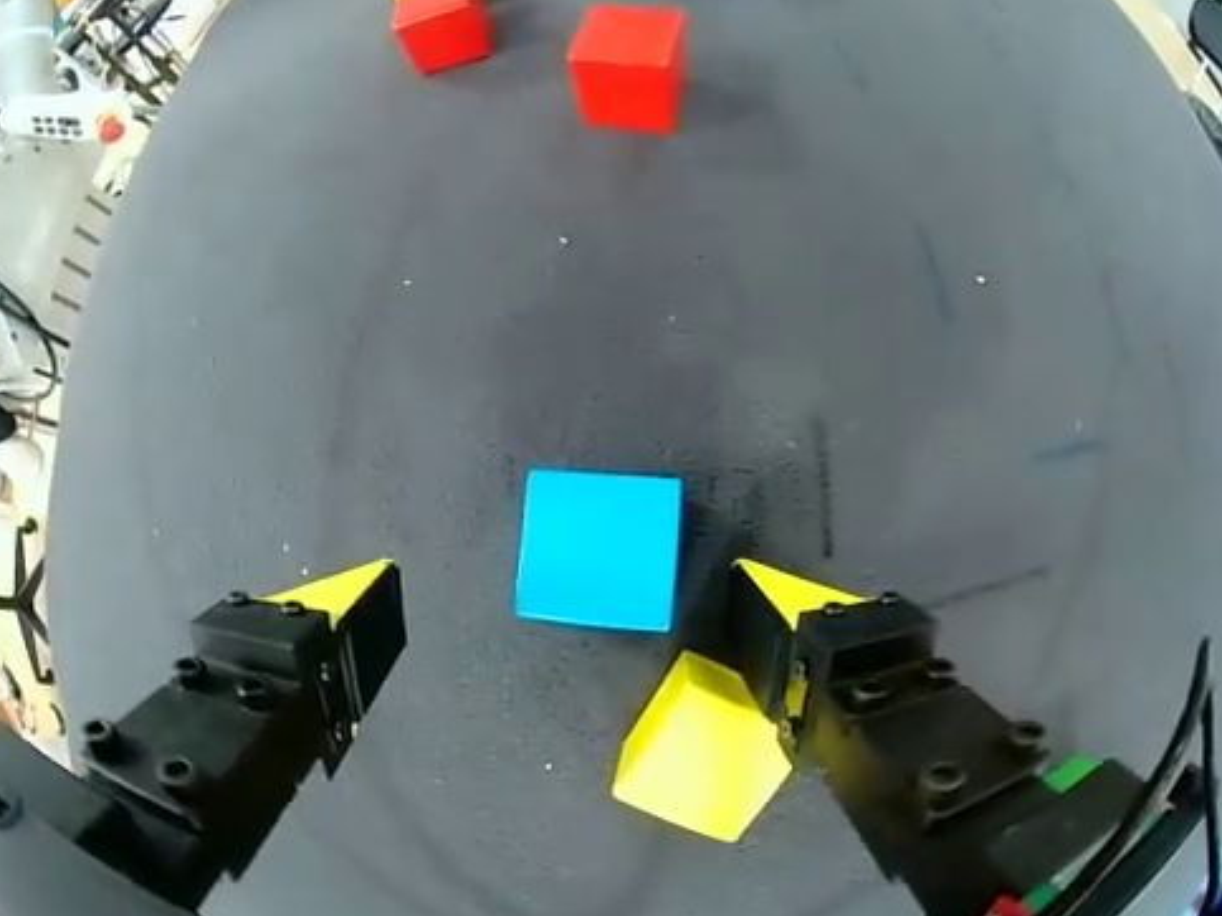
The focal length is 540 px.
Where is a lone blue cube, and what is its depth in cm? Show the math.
Position in the image: (600, 550)
Opposite edges: (520, 546), (682, 555)
Apparent size = sqrt((682 - 520)^2 + (555 - 546)^2) = 162 px
Actual size: about 3.0 cm
Distance = focal length * actual size / apparent size = 540 * 3.0 / 162 = 10.0 cm
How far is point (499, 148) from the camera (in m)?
0.165
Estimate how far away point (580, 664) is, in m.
0.117
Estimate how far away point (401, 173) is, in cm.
17.0
